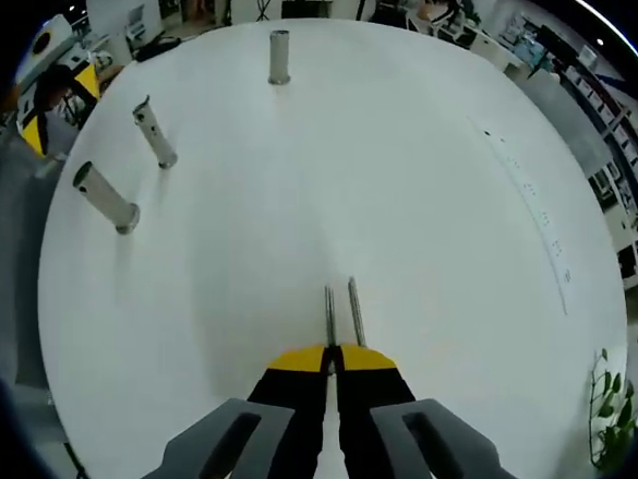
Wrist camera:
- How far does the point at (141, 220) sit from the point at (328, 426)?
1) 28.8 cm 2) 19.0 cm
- 2)
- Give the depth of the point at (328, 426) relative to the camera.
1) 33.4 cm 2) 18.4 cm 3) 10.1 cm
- 3)
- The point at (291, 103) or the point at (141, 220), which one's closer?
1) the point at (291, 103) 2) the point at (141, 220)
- 2)
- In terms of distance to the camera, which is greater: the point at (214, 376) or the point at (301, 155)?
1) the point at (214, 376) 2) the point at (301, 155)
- 2)
